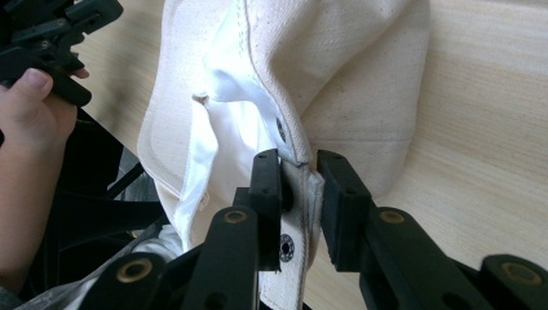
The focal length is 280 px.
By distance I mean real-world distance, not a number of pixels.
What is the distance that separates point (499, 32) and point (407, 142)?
0.215ft

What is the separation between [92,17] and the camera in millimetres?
236

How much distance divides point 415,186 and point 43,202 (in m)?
0.417

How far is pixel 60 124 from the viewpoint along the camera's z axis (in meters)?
0.305

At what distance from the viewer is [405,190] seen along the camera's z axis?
165 millimetres

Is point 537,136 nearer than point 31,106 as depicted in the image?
Yes

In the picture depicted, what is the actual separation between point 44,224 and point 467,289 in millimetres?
477

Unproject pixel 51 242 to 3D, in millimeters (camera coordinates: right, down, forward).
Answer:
(-327, 129, 410)

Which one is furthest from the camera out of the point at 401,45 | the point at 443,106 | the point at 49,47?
the point at 49,47

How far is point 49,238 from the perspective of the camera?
408mm

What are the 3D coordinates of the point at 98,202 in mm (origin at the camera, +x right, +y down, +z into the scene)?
(-308, 84, 492)

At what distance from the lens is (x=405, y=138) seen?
150 mm

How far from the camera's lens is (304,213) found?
0.290ft

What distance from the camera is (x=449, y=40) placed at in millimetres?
146

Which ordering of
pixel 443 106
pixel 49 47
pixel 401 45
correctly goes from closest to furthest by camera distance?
pixel 401 45 → pixel 443 106 → pixel 49 47

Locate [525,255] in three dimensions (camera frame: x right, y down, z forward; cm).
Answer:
(12.2, 4.9, 13.5)

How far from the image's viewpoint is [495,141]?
0.138 m

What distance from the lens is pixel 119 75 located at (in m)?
0.355

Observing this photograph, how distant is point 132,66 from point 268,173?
0.320m

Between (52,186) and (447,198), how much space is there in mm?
423

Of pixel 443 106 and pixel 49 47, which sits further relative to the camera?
pixel 49 47

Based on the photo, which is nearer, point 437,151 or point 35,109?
point 437,151

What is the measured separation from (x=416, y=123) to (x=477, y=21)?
0.056 m
